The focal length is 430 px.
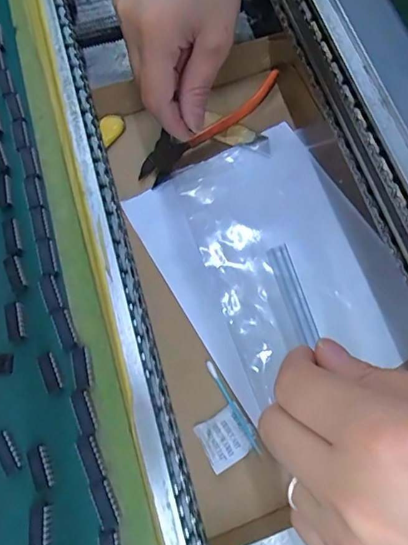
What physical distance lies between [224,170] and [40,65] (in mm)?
159

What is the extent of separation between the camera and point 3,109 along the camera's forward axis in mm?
250

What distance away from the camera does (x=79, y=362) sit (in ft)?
0.648

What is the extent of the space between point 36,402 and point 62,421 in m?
0.016

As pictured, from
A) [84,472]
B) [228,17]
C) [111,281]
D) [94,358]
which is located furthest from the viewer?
[228,17]

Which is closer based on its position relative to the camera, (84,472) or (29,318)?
(84,472)

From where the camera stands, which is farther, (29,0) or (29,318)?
(29,0)

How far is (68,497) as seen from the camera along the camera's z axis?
7.02 inches

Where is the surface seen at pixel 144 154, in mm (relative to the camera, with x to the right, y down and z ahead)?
(-55, -109, 400)

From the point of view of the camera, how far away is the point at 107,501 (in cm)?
17.6

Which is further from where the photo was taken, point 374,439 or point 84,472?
point 84,472

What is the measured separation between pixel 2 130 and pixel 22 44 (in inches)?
2.68

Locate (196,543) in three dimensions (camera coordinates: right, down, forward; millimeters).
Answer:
(-3, 122, 188)

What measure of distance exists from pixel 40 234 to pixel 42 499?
4.88 inches

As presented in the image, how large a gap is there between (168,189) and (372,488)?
0.296m

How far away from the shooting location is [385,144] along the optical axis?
0.256m

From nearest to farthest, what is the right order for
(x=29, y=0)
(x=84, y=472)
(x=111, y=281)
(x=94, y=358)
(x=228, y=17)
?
(x=84, y=472), (x=94, y=358), (x=111, y=281), (x=228, y=17), (x=29, y=0)

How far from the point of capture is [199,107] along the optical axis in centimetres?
29.2

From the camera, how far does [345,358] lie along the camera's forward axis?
170 millimetres

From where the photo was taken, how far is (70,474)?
0.593ft

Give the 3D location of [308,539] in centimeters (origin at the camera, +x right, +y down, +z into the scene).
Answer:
(3.8, 9.6, 14.9)

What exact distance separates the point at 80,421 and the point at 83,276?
0.232 feet

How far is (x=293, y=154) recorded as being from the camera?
1.228 feet
